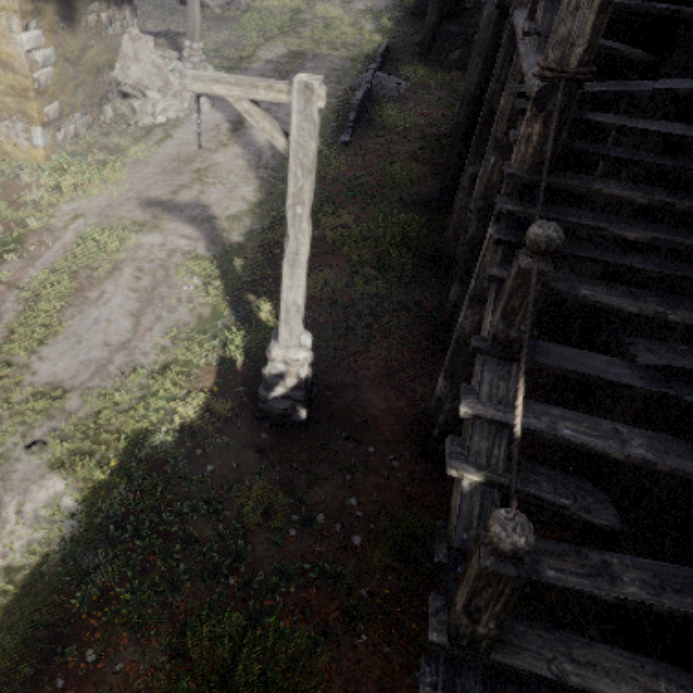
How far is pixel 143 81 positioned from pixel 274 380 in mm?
13187

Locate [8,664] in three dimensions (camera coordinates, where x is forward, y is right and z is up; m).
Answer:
(6.01, -3.26, -3.00)

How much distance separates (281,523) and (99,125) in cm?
1344

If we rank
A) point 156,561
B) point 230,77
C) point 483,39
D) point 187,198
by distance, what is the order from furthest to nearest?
point 187,198 → point 483,39 → point 156,561 → point 230,77

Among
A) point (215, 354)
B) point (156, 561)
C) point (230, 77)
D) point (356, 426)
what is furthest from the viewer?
point (215, 354)

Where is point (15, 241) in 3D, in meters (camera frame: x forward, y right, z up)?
(11.32, -6.60, 2.14)

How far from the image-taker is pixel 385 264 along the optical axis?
11974mm

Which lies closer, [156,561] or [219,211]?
[156,561]

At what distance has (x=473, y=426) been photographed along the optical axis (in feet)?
16.8

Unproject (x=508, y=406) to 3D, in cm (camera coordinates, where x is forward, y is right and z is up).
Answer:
(518, 138, -47)

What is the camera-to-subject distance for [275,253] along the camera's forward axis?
1198 centimetres

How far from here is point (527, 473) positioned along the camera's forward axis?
511 centimetres

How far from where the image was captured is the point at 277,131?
623cm

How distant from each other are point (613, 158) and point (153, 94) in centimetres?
1519

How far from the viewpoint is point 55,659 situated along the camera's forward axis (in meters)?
6.04

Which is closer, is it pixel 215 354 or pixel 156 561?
pixel 156 561

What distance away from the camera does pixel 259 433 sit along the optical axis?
27.9 feet

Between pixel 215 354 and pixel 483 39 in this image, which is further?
pixel 483 39

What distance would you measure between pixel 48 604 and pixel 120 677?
3.75ft

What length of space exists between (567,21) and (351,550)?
6.07 meters

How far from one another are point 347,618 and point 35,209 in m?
10.6

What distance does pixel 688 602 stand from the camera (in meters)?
4.69

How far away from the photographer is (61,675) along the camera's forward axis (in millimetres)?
6058
